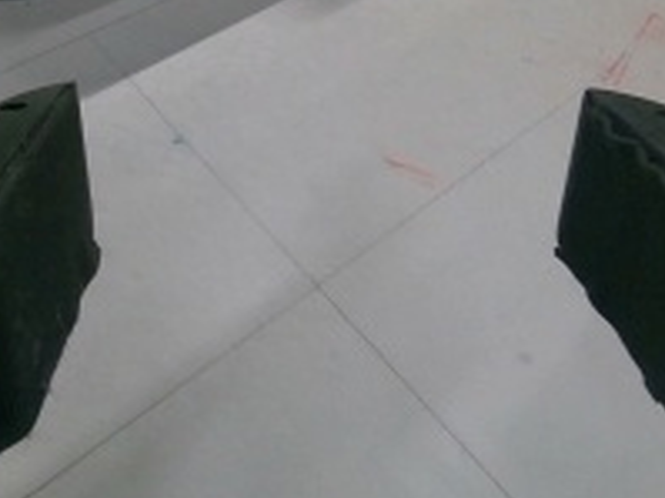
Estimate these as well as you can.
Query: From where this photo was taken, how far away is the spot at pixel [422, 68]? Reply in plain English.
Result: The depth is 20.4 cm.
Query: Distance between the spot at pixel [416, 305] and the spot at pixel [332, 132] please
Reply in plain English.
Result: 5.1 cm
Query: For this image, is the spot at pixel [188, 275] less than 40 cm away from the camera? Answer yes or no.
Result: yes
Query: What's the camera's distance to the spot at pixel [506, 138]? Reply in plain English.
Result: The depth is 19.6 cm.
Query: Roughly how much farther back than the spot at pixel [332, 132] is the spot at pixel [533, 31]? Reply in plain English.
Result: 3.5 cm.
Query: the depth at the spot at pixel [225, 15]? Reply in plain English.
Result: Depth: 20.0 cm.
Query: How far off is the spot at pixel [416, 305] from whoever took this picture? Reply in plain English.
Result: I'd estimate 16.5 cm.
